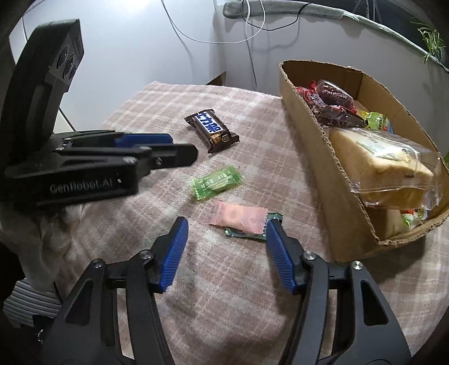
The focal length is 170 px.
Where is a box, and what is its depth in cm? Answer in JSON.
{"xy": [354, 238], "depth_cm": 7.7}
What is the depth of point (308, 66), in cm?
20.0
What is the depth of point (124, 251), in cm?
13.4
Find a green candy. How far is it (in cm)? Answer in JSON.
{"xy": [206, 186], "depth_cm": 16.4}
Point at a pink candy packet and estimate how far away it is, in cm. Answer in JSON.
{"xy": [250, 219], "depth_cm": 13.0}
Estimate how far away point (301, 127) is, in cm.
16.1
